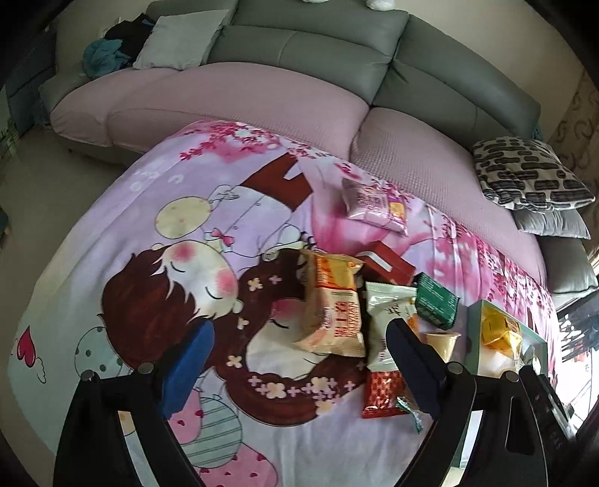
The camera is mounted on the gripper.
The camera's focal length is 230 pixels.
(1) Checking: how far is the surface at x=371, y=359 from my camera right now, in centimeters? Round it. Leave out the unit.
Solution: 19
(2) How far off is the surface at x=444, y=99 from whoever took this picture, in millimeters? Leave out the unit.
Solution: 598
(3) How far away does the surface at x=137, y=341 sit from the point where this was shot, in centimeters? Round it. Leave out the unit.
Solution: 16
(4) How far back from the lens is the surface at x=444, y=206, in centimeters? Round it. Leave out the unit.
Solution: 38
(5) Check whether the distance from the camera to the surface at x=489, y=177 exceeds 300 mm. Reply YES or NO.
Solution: YES.
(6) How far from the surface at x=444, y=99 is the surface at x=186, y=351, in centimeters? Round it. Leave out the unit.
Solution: 104
